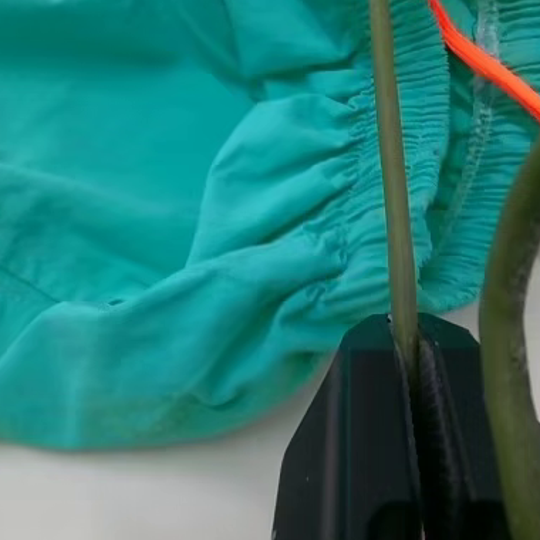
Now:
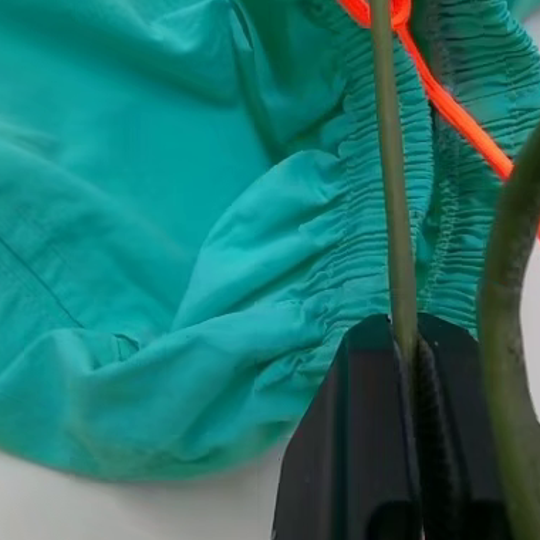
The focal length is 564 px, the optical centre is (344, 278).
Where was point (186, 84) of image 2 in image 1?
[98, 40]
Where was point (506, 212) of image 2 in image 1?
on the gripper
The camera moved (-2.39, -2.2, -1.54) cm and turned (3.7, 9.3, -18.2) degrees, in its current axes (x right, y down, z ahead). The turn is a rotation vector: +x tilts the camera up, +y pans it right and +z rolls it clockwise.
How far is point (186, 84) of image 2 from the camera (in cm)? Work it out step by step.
Same point in image 1: (98, 40)
Lens distortion: small
Corrected for the turn = (98, 40) rotated by (-3.7, -9.3, 18.2) degrees = (80, -17)
Disparity in x = 80 - 186 = -106 px
Pixels from centre = 80 - 344 = -264 px
Depth = (focal length * move right - pixels from centre * move ahead) / disparity = (564 * (-2.39) - (-264) * (-1.54)) / (-106) = (-1347.96 - 406.56) / (-106) = -1754.52 / (-106) = 16.6 cm
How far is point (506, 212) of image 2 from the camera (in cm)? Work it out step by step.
Same point in image 1: it moves with the camera, so can't triangulate
Estimated depth: about 5.7 cm
